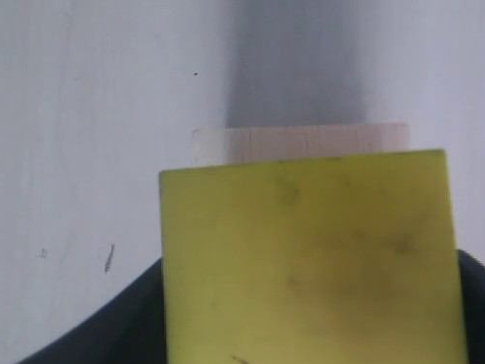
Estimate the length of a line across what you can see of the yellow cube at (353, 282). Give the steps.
Physical size ≈ 6.1 cm
Edge pixels: (164, 293), (459, 277)
Size in pixels = √((459 − 164)² + (293 − 277)²) = 295 px
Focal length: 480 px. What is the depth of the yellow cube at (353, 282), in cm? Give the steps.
Distance = focal length × physical size ÷ size in pixels = 480 × 6.1 ÷ 295 = 9.9 cm
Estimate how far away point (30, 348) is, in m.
0.077
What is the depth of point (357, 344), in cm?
9.6
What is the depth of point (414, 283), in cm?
9.9
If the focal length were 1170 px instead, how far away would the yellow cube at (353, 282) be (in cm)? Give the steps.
Distance = focal length × physical size ÷ size in pixels = 1170 × 6.1 ÷ 295 = 24.2 cm
